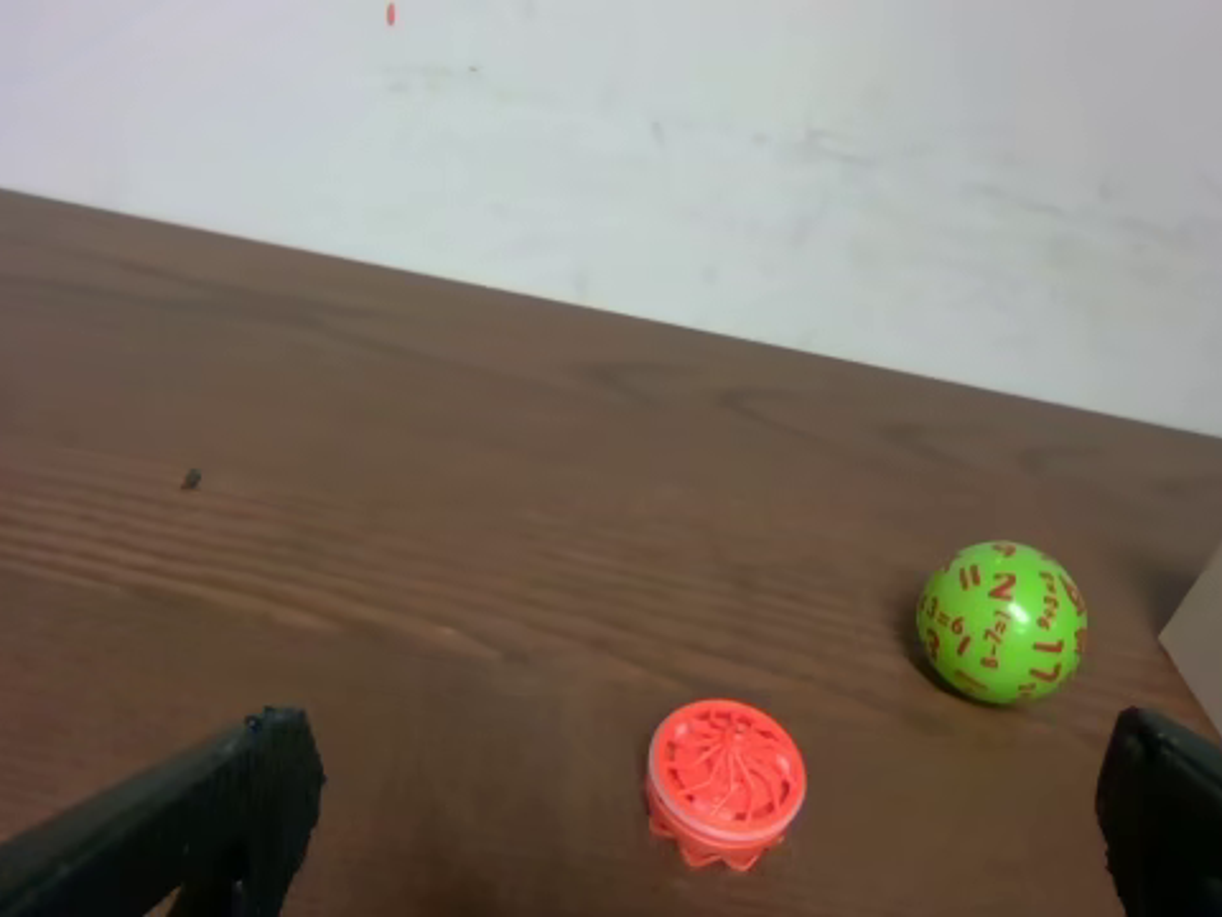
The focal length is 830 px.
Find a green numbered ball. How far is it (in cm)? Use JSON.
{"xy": [999, 625], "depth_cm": 31.6}
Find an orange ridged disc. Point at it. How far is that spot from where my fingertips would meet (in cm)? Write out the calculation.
Where the fingertips would meet: pixel (688, 753), depth ~ 9.5 cm
Orange ridged disc: pixel (729, 780), depth ~ 26.1 cm
Forward = object depth - fingertip depth = 26.1 - 9.5 = 16.6 cm
Right of the fingertips ~ 1.1 cm
Down from the fingertips ~ 6.8 cm
Distance = sqrt(forward**2 + right**2 + down**2) = sqrt(16.6**2 + 1.1**2 + 6.8**2) = 18.0 cm
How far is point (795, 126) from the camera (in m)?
0.522
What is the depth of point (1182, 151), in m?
0.528
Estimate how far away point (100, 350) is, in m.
0.428
